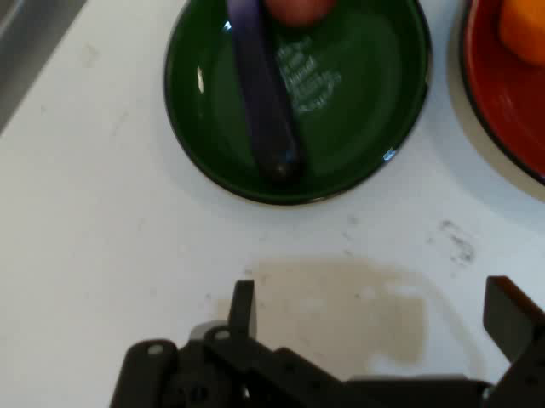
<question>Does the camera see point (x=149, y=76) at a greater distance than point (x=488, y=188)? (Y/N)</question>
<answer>Y</answer>
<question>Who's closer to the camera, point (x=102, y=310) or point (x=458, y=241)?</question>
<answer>point (x=458, y=241)</answer>
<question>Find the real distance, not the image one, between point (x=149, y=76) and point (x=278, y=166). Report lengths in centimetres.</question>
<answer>17.1</answer>
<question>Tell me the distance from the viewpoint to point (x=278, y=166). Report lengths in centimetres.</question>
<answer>40.1</answer>
